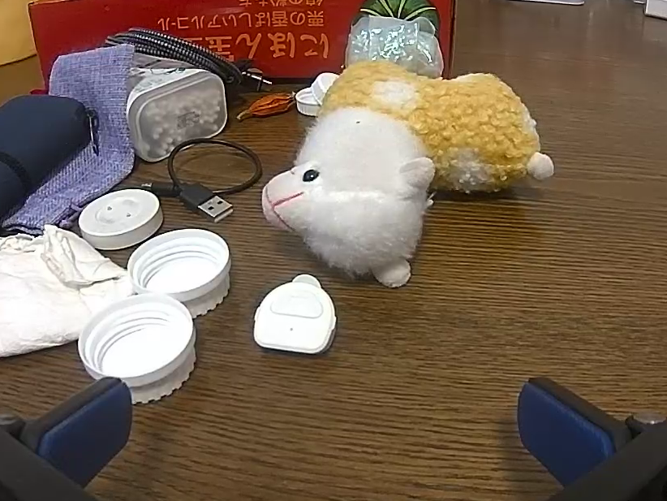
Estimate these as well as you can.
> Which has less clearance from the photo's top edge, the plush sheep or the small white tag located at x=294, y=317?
the plush sheep
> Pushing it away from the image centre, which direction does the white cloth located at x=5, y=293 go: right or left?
left
